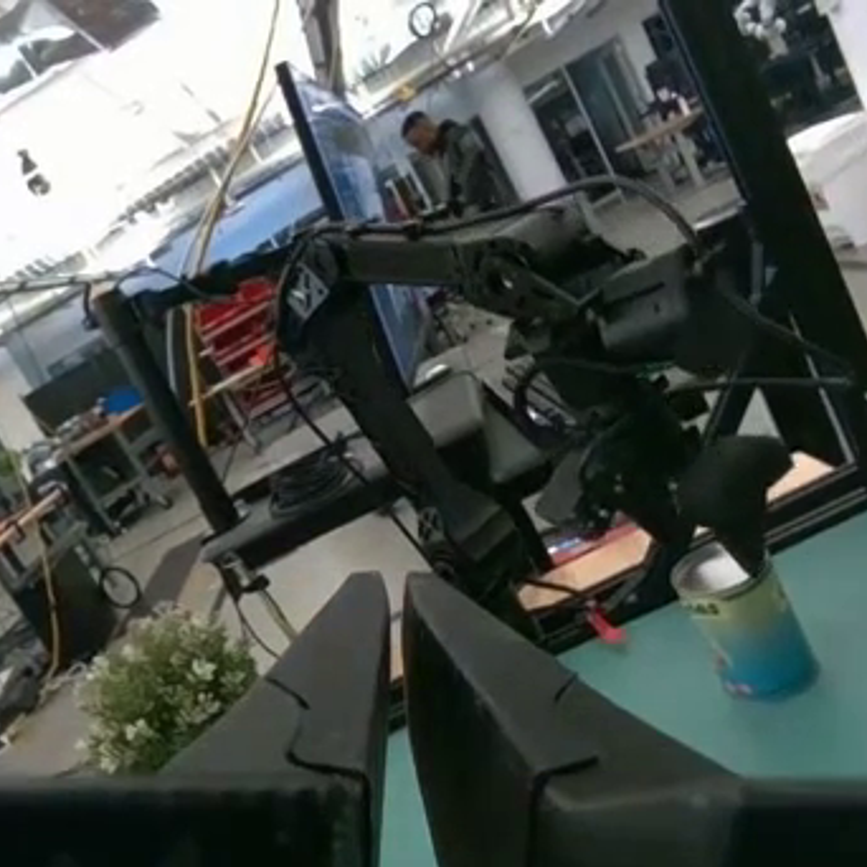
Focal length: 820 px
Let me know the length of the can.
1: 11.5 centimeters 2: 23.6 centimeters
1
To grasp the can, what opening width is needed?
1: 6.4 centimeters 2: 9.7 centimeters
1
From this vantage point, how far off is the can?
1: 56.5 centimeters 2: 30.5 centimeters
1
